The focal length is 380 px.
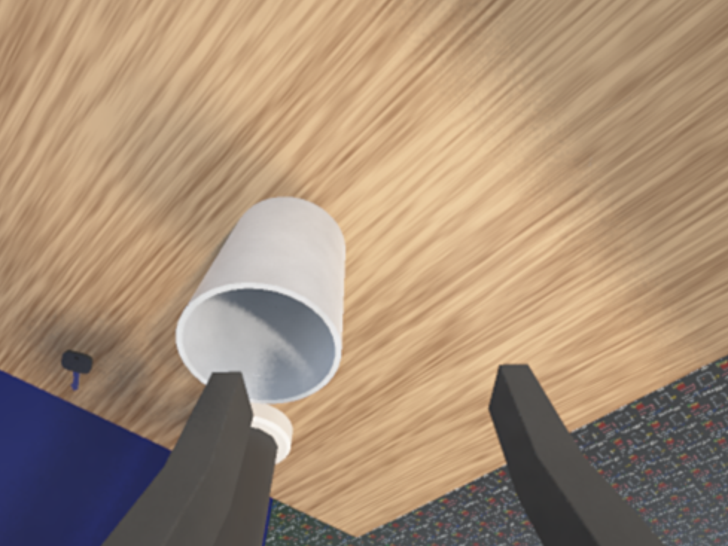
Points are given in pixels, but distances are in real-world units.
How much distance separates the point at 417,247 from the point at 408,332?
86 millimetres

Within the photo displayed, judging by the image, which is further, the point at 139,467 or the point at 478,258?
the point at 139,467

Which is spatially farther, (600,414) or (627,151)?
(600,414)

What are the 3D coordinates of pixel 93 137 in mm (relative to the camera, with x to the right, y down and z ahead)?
(-175, -87, 249)

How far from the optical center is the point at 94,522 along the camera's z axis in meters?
0.532

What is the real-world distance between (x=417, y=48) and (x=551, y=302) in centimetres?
22.8

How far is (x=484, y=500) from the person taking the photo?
217.5 centimetres

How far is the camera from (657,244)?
30.0 cm

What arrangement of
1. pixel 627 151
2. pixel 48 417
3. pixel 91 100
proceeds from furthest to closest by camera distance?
pixel 48 417
pixel 627 151
pixel 91 100

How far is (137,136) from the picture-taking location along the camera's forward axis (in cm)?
24.9

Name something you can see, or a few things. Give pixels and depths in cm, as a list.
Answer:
- mug (270,320): 28.1 cm
- key (76,365): 35.0 cm

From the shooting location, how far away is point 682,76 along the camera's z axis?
237 millimetres

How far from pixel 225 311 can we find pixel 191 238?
0.072 metres

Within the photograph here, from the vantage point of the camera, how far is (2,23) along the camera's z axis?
21.6 cm

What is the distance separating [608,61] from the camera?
0.759 ft

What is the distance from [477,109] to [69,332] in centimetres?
37.3

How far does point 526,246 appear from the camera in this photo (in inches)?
11.73

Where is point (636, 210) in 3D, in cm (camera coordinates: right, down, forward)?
(20.2, -4.6, 28.4)
